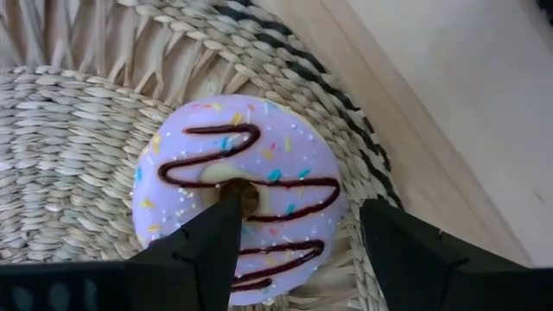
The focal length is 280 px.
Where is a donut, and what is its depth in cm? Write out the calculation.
Position in the image: (233, 139)
Edge pixels: (154, 136), (329, 251)
Size in pixels = sqrt((329 - 154)^2 + (251 - 136)^2) = 209 px
Real size ≈ 7.7 cm
Distance = focal length * real size / size in pixels = 280 * 7.7 / 209 = 10.3 cm
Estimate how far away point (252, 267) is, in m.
0.102
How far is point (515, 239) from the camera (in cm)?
13.2
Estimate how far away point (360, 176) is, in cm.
12.8
